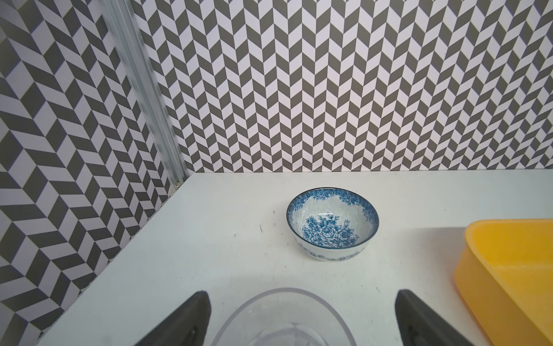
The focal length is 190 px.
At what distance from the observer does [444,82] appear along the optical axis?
1.346ft

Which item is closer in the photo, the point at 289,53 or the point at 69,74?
the point at 69,74

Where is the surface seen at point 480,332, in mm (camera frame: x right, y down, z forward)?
(189, 138, 185)

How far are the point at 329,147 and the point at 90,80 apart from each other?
1.518 feet

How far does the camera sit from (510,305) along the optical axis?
0.157m

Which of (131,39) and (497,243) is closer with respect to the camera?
(497,243)

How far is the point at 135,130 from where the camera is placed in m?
0.405

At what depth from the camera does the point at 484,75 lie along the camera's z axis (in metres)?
0.403

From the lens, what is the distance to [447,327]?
2.63 inches

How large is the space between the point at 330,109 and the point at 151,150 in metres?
0.422

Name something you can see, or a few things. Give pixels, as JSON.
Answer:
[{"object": "clear glass", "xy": [287, 317]}]

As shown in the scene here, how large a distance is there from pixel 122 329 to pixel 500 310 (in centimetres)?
36.2

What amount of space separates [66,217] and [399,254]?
46.8 centimetres

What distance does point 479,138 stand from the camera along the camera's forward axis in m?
0.462

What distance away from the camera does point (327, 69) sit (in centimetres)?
40.1

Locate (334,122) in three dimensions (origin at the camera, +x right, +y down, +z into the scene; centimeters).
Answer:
(11.8, -12.3, 45.2)

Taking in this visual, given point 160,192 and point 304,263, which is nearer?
point 304,263

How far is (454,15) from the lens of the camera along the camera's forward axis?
1.163 ft
